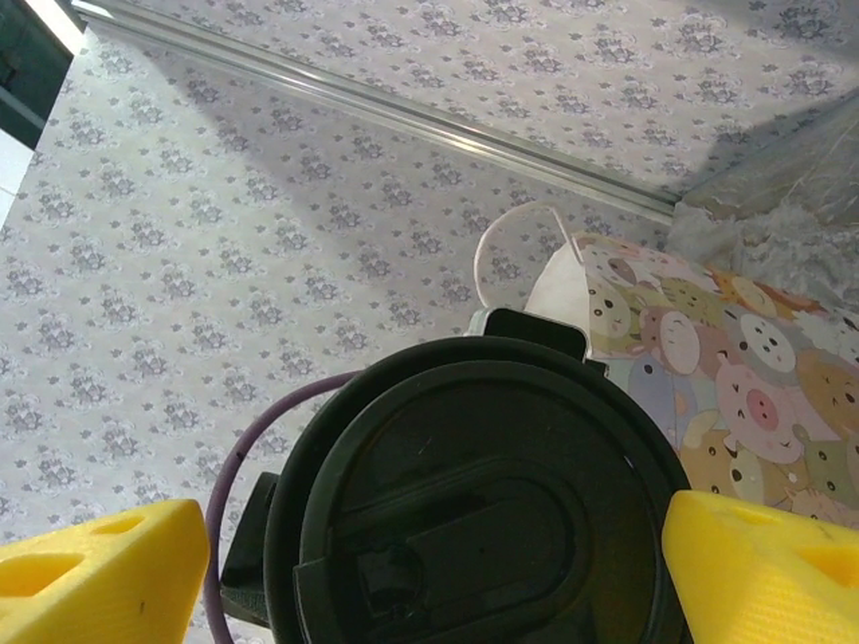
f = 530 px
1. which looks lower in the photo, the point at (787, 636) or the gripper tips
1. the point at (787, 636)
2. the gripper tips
1.
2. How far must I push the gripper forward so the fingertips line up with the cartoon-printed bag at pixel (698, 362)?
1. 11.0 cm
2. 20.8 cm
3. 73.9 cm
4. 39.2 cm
2.
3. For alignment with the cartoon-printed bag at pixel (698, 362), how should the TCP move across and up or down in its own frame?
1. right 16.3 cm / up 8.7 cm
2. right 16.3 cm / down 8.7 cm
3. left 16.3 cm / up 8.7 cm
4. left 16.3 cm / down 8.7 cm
2.
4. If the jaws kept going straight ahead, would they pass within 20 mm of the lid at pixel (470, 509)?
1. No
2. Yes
2.
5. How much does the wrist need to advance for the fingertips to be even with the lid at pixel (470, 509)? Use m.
0.005 m
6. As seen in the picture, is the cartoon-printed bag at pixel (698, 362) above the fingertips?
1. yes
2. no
1.
